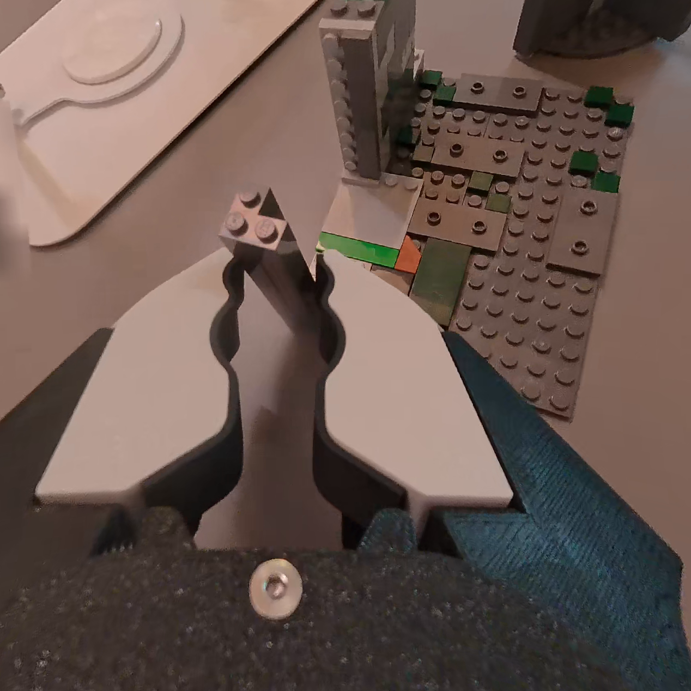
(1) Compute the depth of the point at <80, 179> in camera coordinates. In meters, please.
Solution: ~0.198m
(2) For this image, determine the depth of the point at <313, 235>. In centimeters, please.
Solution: ~18.0cm
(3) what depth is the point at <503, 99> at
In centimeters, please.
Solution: ~17.9cm
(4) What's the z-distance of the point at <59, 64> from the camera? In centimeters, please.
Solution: ~22.0cm
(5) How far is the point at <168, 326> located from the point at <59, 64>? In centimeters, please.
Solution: ~24.9cm
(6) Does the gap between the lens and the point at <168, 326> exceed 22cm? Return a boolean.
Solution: False
